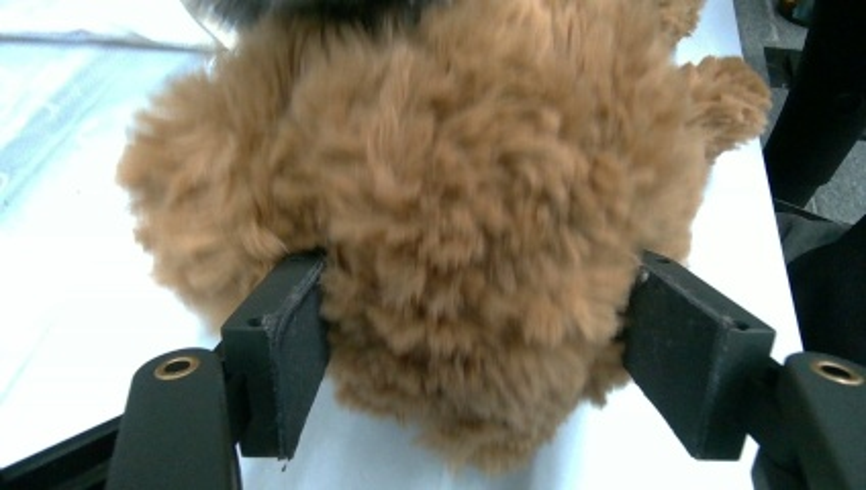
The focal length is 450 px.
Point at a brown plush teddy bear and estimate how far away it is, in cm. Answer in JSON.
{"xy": [476, 143], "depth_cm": 7.5}
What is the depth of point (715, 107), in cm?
14.2
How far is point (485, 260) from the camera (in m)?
0.08
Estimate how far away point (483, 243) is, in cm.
7.5
